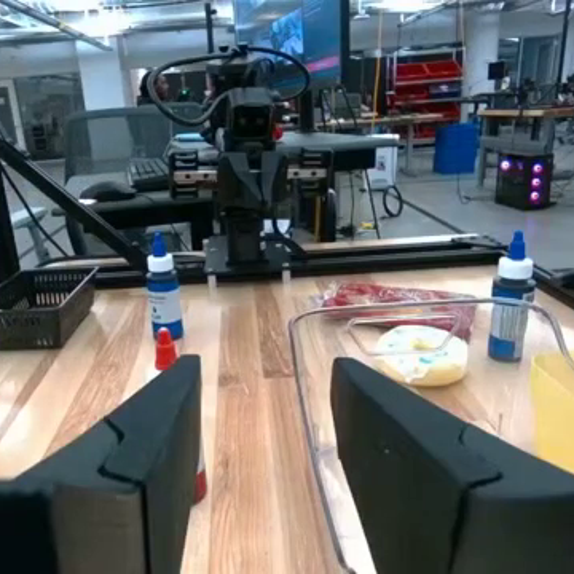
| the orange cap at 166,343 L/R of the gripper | left |
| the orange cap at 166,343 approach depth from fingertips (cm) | 20.6 |
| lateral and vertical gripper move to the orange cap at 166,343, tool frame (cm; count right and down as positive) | [-4.5, 9.4] |
